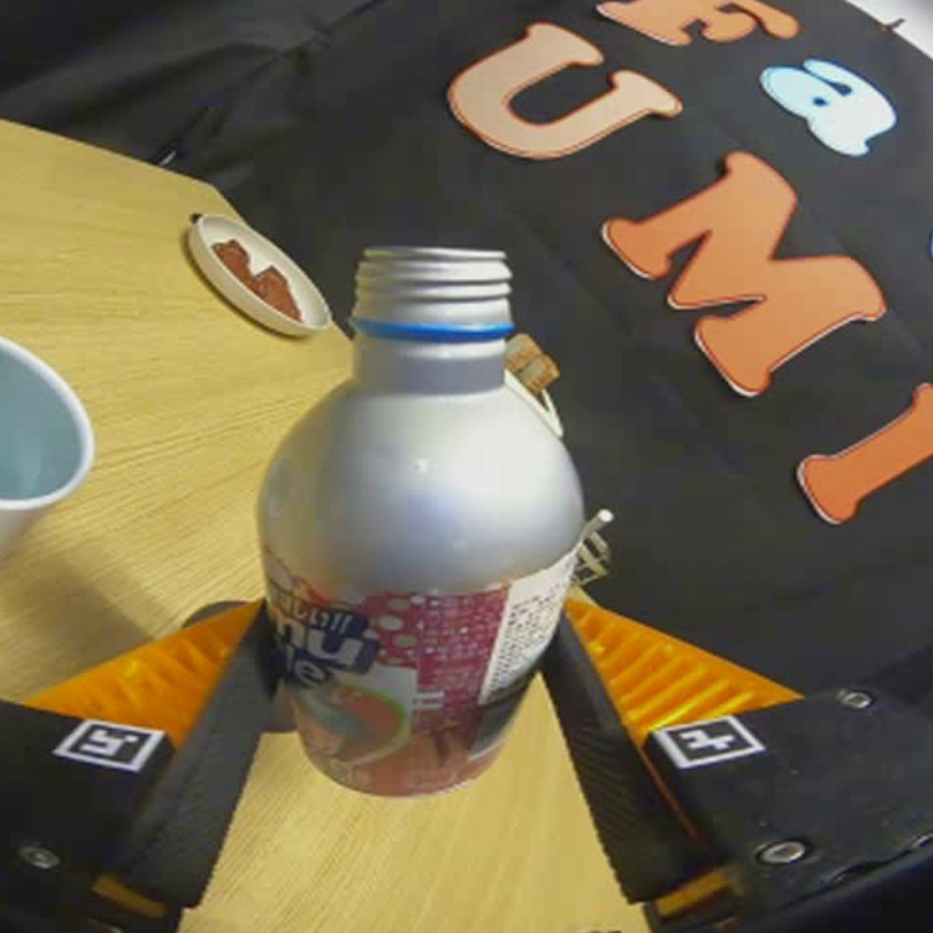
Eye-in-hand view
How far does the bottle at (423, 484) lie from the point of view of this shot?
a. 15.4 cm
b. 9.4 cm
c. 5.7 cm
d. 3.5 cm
b. 9.4 cm
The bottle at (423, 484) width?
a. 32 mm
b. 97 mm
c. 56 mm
c. 56 mm
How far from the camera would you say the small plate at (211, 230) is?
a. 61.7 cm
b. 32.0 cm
a. 61.7 cm
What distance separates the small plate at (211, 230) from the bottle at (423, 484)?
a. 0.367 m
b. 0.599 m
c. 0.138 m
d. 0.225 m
b. 0.599 m
